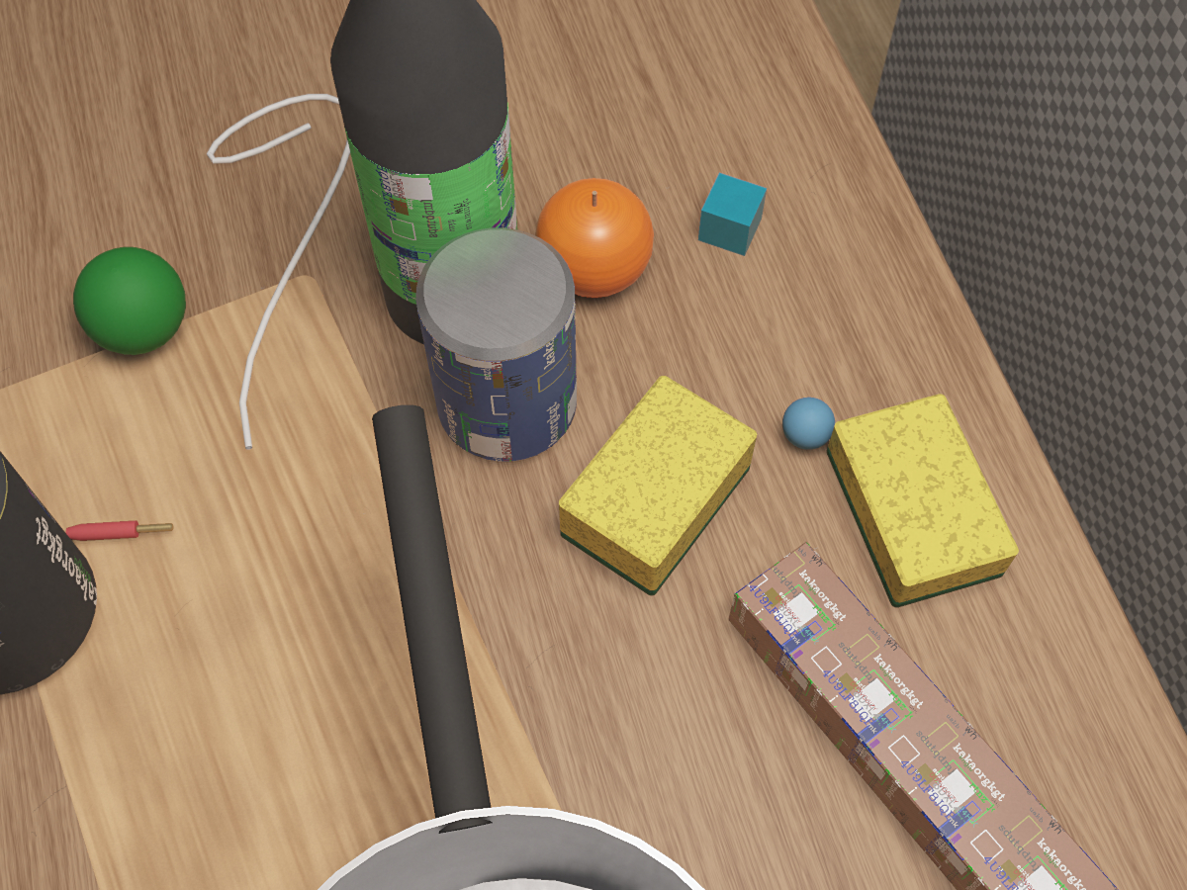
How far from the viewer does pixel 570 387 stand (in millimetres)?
716

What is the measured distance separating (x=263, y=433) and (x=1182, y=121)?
1.842ft

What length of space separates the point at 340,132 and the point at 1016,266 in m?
0.543

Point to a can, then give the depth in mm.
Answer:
(500, 342), 650 mm

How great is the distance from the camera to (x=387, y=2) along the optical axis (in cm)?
58.0

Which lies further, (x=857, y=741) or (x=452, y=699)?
(x=857, y=741)

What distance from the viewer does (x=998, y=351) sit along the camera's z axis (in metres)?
1.176

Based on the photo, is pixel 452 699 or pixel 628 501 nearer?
pixel 452 699

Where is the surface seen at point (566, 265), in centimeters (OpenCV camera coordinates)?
(-1.3, -8.4, 67.3)

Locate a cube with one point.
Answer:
(731, 214)

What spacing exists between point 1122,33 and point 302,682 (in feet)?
2.051

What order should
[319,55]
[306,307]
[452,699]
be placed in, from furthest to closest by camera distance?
[319,55]
[306,307]
[452,699]

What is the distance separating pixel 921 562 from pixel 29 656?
1.376ft

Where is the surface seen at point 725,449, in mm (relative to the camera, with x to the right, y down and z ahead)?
(65, 2, 704)

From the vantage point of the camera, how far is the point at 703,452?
0.703m

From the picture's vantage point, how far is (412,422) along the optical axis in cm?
59.3

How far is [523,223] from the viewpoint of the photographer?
0.815 m

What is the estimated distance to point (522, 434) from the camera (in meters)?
0.716

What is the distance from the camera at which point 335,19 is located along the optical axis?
2.910 feet
